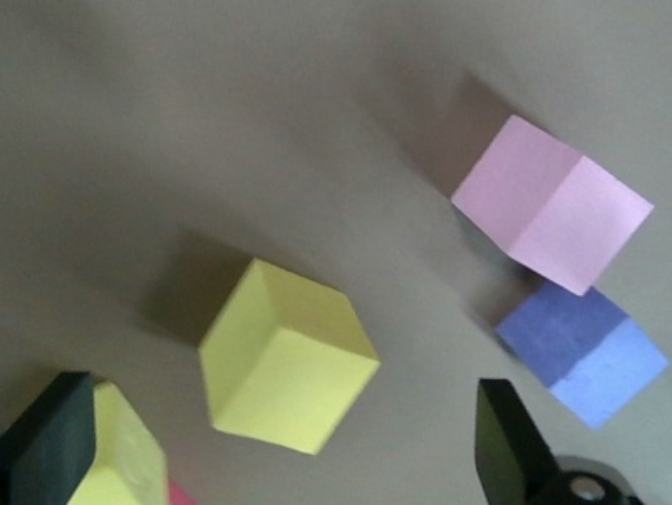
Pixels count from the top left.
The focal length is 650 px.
Query: If the gripper moves right in the camera's view, relative to the purple block seen at (553, 326) is it heading away from it or toward it?
Result: Toward it
Query: If a vertical crop line were drawn between the purple block seen at (553, 326) and the yellow block seen at (285, 351), which side, right or left, should you keep to retain the yellow block seen at (285, 351)?
Result: Left
Query: In a mirrored, selfie-style preview of this shot, which way from the pink block seen at (535, 195) is the yellow block seen at (285, 351): right or left?
Result: Right
